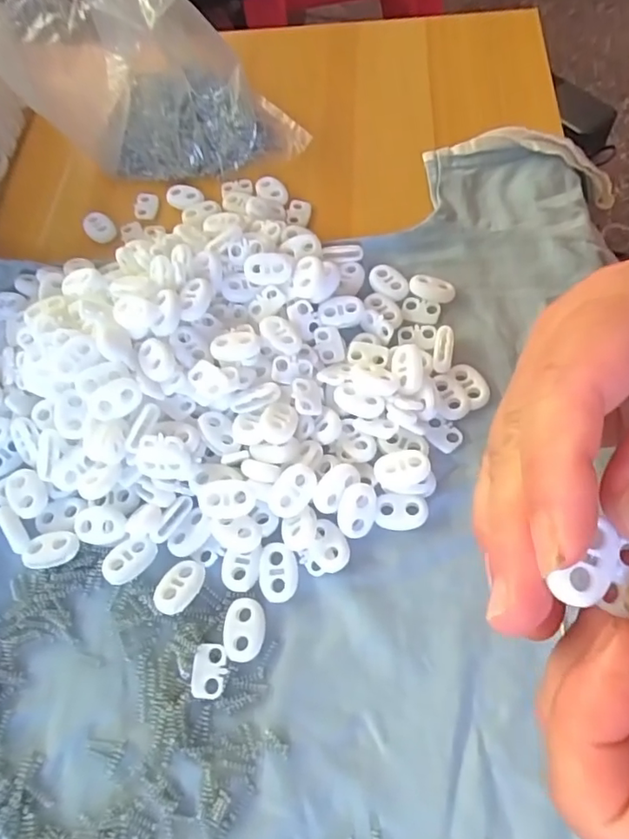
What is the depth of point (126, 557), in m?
0.212
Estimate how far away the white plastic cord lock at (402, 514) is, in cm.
21.7
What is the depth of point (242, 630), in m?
0.201
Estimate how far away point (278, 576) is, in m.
0.207
